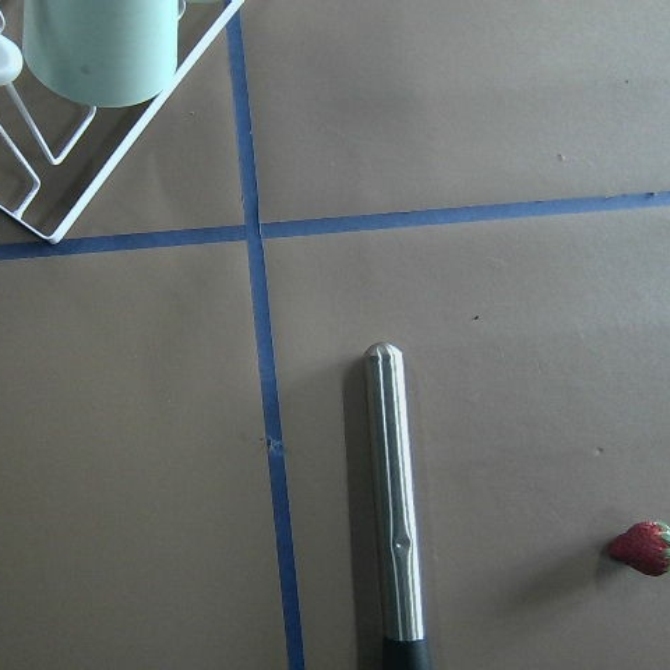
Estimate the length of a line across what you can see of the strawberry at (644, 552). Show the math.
True size ~ 2.9 cm
Edge pixels: (644, 522), (644, 572)
Apparent size = 572 - 522 = 50 px
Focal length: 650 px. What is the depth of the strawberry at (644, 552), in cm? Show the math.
Depth = focal length * true size / apparent size = 650 * 2.9 / 50 = 37.7 cm
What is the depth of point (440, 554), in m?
0.399
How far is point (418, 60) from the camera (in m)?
0.421
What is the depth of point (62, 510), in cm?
38.5
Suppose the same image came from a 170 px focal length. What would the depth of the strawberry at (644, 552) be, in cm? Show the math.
Depth = focal length * true size / apparent size = 170 * 2.9 / 50 = 9.9 cm
